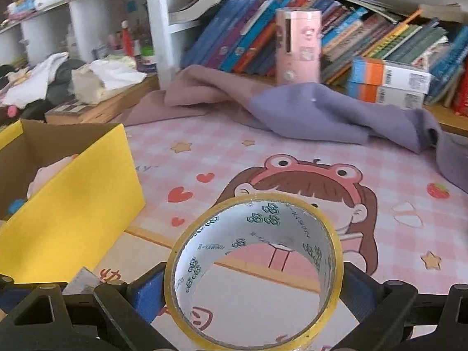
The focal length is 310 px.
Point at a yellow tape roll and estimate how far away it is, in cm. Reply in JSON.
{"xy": [274, 219], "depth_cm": 15.8}
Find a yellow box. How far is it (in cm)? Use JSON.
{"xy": [68, 227], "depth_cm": 25.9}
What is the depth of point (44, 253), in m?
0.231
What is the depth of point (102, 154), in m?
0.291
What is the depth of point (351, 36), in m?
0.523
